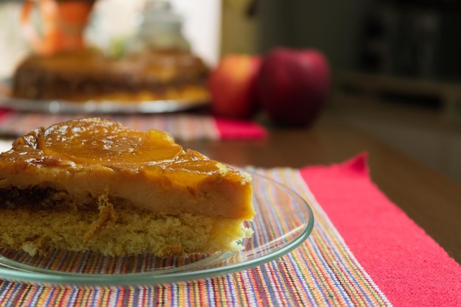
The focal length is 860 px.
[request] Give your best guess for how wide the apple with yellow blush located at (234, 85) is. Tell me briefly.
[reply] That'd be about 6.9 centimeters.
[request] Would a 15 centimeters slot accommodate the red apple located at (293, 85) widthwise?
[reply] yes
